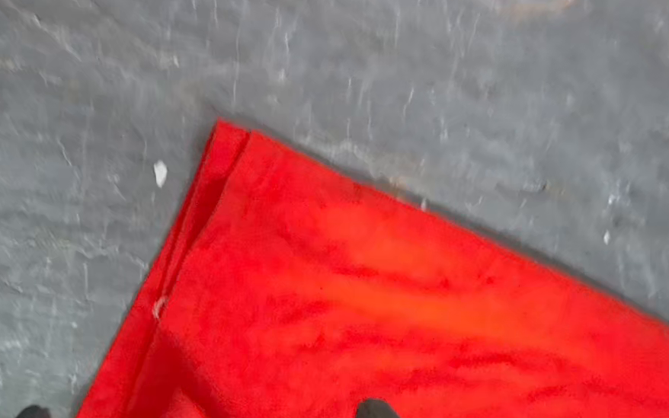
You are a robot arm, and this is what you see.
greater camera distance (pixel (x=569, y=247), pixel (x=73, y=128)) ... pixel (x=569, y=247)
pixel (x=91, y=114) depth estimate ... 8.7 inches
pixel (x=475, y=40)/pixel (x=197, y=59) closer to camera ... pixel (x=197, y=59)
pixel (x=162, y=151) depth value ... 9.2 inches
